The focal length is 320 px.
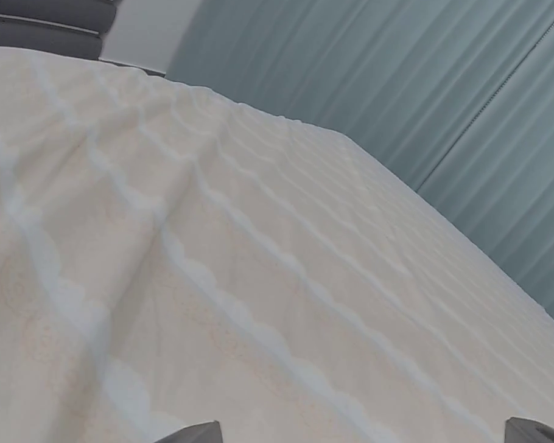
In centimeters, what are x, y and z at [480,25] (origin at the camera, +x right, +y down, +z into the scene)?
(81.4, -90.3, 109.8)

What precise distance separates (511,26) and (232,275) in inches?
61.83

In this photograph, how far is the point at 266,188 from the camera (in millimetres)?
343

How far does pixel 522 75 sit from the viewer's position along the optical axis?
40.15 inches

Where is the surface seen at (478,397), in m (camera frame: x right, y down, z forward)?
(0.173, 0.155, 0.212)

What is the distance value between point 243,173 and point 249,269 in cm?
15.1

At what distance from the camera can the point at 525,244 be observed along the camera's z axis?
3.483ft

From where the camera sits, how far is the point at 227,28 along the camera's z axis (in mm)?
1845

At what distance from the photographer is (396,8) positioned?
1.293 meters

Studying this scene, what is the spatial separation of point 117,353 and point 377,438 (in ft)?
0.450

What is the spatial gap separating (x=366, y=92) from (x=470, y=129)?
0.505 meters

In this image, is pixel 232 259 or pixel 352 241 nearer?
pixel 232 259

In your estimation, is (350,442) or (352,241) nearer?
(350,442)

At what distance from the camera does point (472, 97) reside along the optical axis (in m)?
1.146

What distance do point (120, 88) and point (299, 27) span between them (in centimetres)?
153.9

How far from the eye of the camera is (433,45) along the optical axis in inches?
47.94

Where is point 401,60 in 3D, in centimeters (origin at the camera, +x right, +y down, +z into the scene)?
(52.1, -75.1, 130.2)

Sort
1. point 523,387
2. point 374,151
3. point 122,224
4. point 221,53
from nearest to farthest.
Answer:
point 122,224, point 523,387, point 374,151, point 221,53

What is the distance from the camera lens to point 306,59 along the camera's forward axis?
1.561 meters

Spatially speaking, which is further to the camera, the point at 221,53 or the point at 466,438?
the point at 221,53

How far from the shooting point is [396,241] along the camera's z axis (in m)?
0.435

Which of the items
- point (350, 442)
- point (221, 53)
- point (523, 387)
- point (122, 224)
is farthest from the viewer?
point (221, 53)

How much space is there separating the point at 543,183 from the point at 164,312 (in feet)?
4.724
